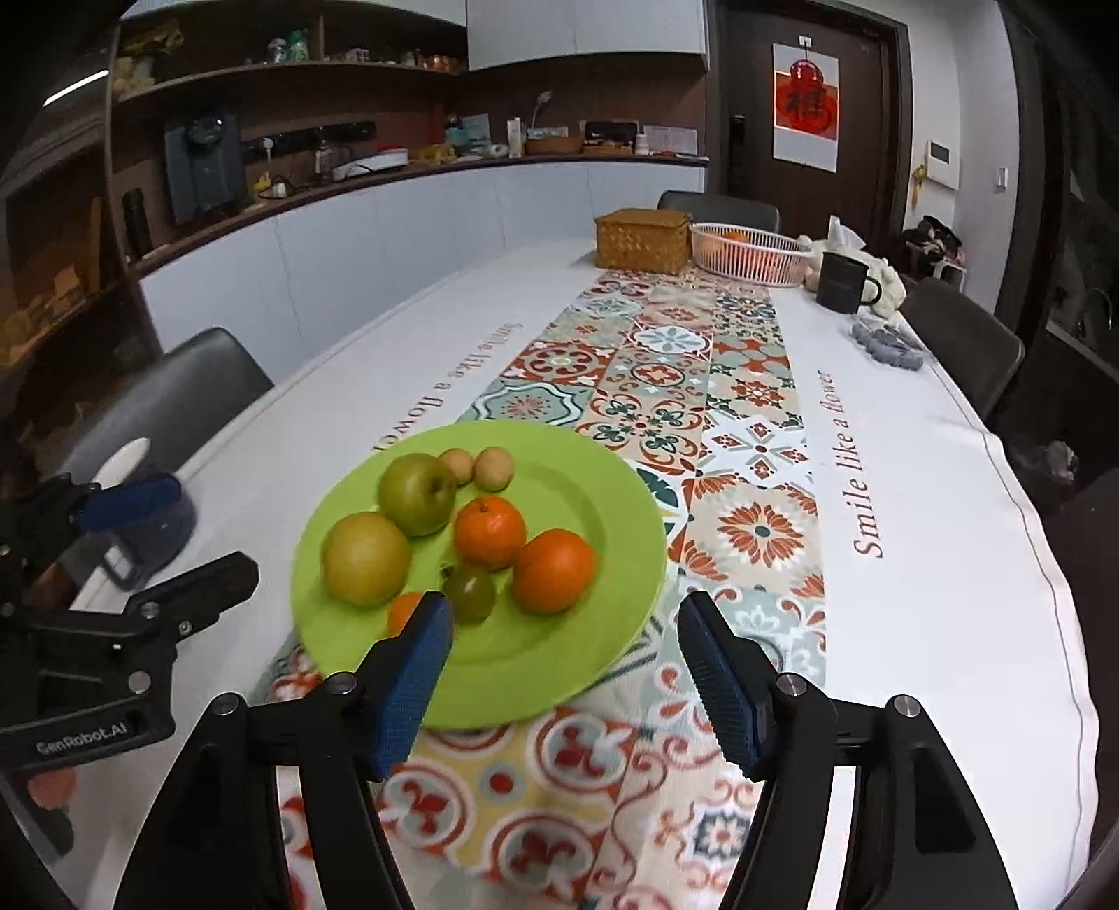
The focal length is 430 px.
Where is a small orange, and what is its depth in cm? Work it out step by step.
Location: (553, 570)
Edges: (522, 606), (581, 537)
Apparent size = sqrt((581 - 522)^2 + (606 - 537)^2) = 91 px
Actual size ≈ 4.3 cm
Depth = focal length * actual size / apparent size = 430 * 4.3 / 91 = 20.3 cm
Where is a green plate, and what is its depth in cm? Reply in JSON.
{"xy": [515, 665], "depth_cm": 18.5}
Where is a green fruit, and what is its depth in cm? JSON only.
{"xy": [367, 554], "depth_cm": 19.9}
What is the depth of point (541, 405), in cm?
37.0
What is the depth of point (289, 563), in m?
0.246
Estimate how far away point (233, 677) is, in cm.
18.0
